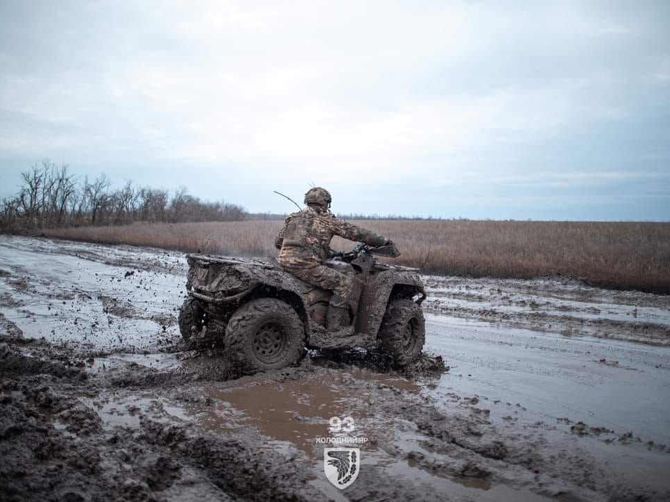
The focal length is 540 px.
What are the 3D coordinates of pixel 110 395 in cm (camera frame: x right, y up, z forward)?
(-213, -138, 515)

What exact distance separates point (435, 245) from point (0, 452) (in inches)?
806

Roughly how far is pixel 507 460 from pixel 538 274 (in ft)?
41.8

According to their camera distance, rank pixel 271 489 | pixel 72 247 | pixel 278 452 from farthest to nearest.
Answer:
pixel 72 247 → pixel 278 452 → pixel 271 489

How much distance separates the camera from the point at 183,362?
251 inches

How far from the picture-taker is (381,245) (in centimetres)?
667

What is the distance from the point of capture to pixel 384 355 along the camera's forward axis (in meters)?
6.97

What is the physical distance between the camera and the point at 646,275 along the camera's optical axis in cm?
1390

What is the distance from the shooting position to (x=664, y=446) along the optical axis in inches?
174

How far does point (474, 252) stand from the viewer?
65.0ft

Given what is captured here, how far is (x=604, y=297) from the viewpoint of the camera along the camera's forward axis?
42.0 feet

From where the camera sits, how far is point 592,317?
10.4 meters

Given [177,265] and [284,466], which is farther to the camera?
[177,265]

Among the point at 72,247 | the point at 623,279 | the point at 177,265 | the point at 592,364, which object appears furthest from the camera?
the point at 72,247

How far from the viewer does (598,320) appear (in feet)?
33.0

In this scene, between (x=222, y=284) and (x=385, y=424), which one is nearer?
(x=385, y=424)

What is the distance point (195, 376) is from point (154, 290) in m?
6.69

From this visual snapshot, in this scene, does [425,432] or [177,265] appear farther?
[177,265]

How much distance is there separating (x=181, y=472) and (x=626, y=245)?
21.4 m

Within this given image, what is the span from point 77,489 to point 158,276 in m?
11.8

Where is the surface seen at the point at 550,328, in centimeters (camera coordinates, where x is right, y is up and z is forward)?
(381, -136, 950)

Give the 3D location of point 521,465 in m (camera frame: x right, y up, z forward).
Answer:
(1.39, -1.60, 4.00)

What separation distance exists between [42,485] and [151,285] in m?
9.99
